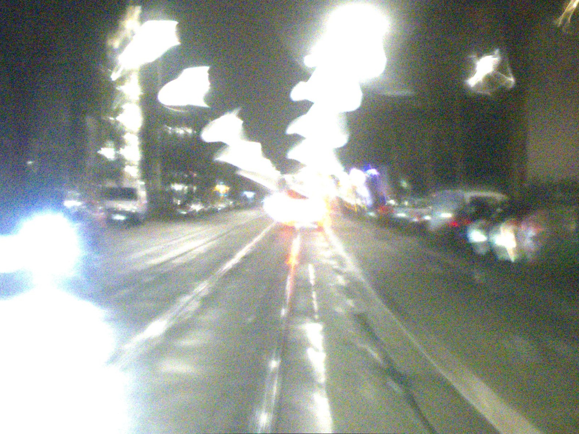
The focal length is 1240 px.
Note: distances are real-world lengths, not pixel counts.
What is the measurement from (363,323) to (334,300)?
3.12 m

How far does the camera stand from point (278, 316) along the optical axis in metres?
15.5

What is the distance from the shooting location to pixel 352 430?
805cm

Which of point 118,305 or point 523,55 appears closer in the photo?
point 118,305

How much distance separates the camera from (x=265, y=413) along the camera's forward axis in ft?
28.3

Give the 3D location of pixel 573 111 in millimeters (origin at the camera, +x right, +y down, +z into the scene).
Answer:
(16563, -6128, 72072)

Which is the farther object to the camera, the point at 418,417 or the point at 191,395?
the point at 191,395

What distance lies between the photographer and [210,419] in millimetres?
8321

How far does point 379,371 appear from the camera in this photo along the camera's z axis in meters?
11.0

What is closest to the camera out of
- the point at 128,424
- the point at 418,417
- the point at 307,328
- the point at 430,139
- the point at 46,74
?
the point at 128,424

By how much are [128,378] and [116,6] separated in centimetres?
2975

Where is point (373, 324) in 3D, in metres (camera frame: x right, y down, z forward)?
(0.98, 1.26, 14.55)

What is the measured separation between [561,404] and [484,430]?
1277mm

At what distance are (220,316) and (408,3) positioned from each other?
3963 cm

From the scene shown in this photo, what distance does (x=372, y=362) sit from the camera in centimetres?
1131

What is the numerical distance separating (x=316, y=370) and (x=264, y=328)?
3.35 m

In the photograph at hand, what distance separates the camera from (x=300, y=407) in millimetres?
8810

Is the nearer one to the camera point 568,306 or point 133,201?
point 568,306

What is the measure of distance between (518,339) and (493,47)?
87.5ft

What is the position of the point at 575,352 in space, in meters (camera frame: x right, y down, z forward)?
(2.90, 1.37, 12.56)

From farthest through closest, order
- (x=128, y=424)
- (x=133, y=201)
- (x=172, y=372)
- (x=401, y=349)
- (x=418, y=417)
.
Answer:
(x=133, y=201) → (x=401, y=349) → (x=172, y=372) → (x=418, y=417) → (x=128, y=424)

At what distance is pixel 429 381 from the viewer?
10415 mm

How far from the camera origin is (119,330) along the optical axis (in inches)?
543
